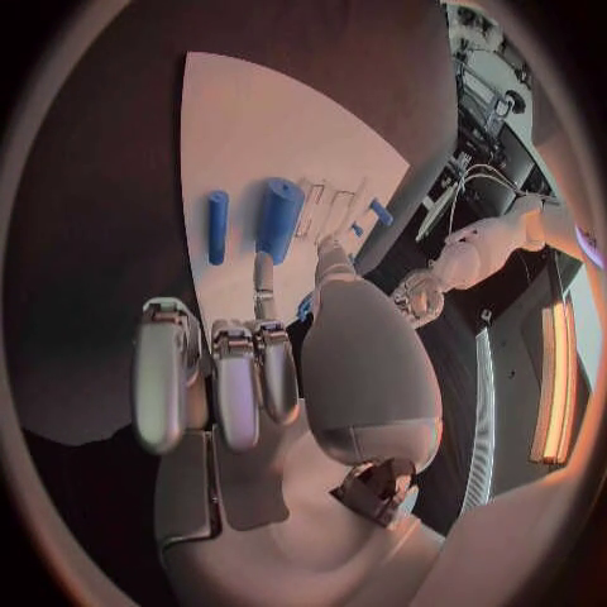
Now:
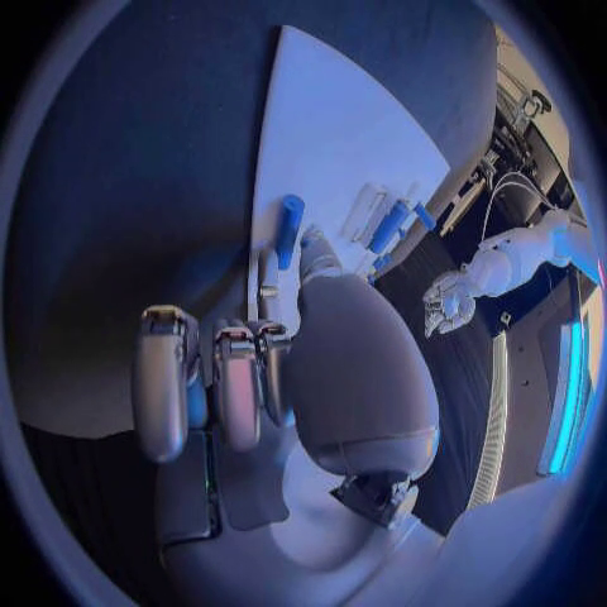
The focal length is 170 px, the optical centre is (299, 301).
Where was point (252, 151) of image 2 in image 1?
[175, 157]
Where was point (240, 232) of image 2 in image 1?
[176, 228]
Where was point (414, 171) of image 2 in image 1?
[361, 165]
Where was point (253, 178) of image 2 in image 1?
[180, 180]
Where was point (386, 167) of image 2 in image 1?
[322, 160]
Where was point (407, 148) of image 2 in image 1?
[345, 140]
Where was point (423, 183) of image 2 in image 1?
[376, 179]
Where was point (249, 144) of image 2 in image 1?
[172, 152]
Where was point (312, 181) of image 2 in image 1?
[237, 178]
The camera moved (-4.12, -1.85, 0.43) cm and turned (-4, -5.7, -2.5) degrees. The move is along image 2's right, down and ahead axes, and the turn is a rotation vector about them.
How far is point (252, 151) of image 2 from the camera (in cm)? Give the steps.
Match in image 1: (175, 157)
Lens distortion: too large to triangulate
Depth ≈ 7.0 cm
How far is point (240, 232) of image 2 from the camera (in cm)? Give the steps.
Match in image 1: (176, 228)
Lens distortion: too large to triangulate
Depth ≈ 10.4 cm
